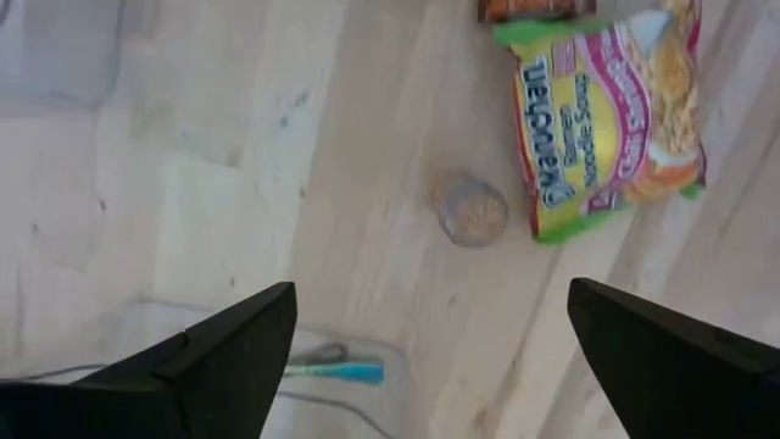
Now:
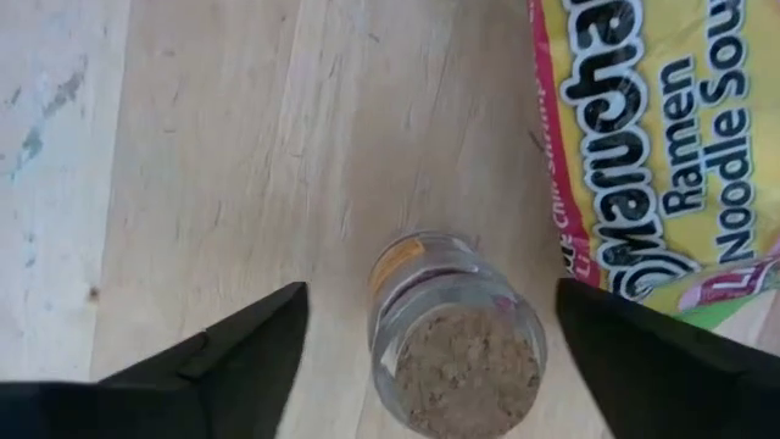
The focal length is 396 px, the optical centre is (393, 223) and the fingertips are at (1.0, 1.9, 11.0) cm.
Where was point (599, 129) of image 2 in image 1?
[536, 129]
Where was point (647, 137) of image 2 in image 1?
[554, 133]
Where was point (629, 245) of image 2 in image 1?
[549, 178]
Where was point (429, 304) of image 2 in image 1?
[464, 194]
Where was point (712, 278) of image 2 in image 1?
[590, 199]
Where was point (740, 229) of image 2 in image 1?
[592, 172]
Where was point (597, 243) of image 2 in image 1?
[537, 177]
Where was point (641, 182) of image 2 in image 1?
[553, 152]
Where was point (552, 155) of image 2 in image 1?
[519, 139]
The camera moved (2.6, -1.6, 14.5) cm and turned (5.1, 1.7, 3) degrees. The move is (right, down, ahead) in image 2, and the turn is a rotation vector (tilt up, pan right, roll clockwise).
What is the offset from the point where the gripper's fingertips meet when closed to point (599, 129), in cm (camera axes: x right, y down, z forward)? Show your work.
Match in image 1: (536, 129)
Lens distortion: small
Without the rotation = (536, 129) rotated by (-5.1, -1.7, -3) degrees = (516, 159)
Disparity in x = 516 - 599 = -83 px
Pixels from centre = 516 - 393 = 123 px
Depth = (focal length * move right - pixels from centre * move ahead) / disparity = (396 * 2.6 - 123 * 14.5) / (-83) = (1029.6 - 1783.5) / (-83) = -753.9 / (-83) = 9.1 cm
Right of the camera = (x - centre x) * depth / focal length = (599 - 393) * 9.1 / 396 = 4.7 cm
Down from the camera = (y - centre y) * depth / focal length = (129 - 223) * 9.1 / 396 = -2.2 cm
Offset = (right, down, depth) - fingertips = (4.7, -2.2, 9.1) - (1.0, 1.9, 11.0) = (3.7, -4.1, -1.9) cm
If I closed now, would that point be between the fingertips? no
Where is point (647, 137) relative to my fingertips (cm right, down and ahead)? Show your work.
Match in image 1: (554, 133)
Lens distortion: small
Without the rotation = (554, 133) rotated by (-5.1, -1.7, -3) degrees = (534, 162)
Disparity in x = 534 - 647 = -113 px
Pixels from centre = 534 - 393 = 141 px
Depth = (focal length * move right - pixels from centre * move ahead) / disparity = (396 * 2.6 - 141 * 14.5) / (-113) = (1029.6 - 2044.5) / (-113) = -1014.9 / (-113) = 9.0 cm
Right of the camera = (x - centre x) * depth / focal length = (647 - 393) * 9.0 / 396 = 5.8 cm
Down from the camera = (y - centre y) * depth / focal length = (137 - 223) * 9.0 / 396 = -2.0 cm
Offset = (right, down, depth) - fingertips = (5.8, -2.0, 9.0) - (1.0, 1.9, 11.0) = (4.8, -3.9, -2.0) cm
If I closed now, would that point be between the fingertips? no
